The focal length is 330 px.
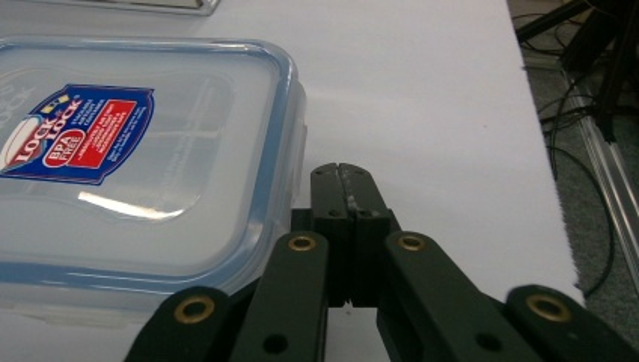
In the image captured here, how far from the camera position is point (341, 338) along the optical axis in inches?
4.22

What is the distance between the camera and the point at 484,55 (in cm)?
18.1

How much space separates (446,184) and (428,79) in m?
0.066

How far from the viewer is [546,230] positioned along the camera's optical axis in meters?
0.123

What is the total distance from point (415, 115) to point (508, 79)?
0.189 feet

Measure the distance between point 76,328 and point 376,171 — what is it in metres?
0.126

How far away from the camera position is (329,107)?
16.4 centimetres

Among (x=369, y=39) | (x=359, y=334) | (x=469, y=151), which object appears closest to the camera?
(x=359, y=334)

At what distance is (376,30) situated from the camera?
0.198 m

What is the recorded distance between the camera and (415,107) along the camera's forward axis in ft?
0.528

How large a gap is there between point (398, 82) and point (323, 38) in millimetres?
58

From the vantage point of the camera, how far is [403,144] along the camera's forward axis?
148 mm

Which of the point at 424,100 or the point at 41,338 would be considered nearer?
the point at 41,338

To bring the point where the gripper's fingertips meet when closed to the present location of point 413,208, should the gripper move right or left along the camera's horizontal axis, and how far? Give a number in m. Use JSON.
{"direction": "right", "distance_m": 0.029}

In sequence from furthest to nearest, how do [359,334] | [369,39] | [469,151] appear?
[369,39], [469,151], [359,334]

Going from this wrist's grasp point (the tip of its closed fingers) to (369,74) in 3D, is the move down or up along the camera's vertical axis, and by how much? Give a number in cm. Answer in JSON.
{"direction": "up", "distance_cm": 6.6}

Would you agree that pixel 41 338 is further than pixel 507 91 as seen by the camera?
No

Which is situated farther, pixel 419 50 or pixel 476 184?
pixel 419 50

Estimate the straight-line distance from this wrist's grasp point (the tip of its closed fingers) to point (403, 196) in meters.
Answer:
0.033

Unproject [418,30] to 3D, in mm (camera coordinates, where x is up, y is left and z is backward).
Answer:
(91, -60, -196)

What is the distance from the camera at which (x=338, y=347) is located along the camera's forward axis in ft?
0.347

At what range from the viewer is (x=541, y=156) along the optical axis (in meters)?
0.142

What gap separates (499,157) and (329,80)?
0.300 feet

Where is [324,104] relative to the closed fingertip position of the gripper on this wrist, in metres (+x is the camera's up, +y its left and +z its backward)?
(0.047, 0.006, -0.052)

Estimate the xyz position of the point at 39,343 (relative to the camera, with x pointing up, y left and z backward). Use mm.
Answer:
(-55, 95, -111)

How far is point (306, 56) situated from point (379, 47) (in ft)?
0.139

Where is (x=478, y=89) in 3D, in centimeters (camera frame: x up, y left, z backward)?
(4.7, -8.2, -16.6)
